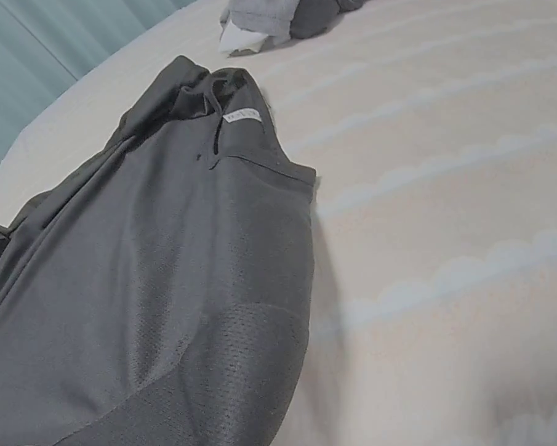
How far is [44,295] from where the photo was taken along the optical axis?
25.8cm

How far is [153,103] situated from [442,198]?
0.31 metres

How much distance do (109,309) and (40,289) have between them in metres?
0.14

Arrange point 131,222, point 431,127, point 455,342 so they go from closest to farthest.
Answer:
point 455,342 < point 431,127 < point 131,222

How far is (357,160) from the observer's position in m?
0.23

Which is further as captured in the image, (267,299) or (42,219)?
(42,219)

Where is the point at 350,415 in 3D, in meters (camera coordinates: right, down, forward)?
(0.036, 0.081, 0.125)

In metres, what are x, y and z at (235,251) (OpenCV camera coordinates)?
(-0.021, 0.014, 0.160)

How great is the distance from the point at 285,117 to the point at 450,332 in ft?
0.73

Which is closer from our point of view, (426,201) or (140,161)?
(426,201)

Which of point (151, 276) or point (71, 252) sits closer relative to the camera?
point (151, 276)

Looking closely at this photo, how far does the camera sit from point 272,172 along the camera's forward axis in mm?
221

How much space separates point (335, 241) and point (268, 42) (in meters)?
0.33

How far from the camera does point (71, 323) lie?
210 millimetres

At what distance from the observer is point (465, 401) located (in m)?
0.12

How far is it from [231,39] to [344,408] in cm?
45.6

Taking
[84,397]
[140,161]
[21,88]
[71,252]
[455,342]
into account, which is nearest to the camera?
[455,342]

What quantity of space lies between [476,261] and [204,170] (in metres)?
0.21

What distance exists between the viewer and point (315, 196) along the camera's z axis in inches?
8.63

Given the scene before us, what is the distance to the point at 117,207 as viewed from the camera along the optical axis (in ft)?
0.97

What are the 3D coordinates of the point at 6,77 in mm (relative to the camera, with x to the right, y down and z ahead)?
(-1287, -857, 1258)

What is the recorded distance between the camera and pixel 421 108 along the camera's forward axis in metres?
0.24

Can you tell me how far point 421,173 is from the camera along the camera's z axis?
0.20 m
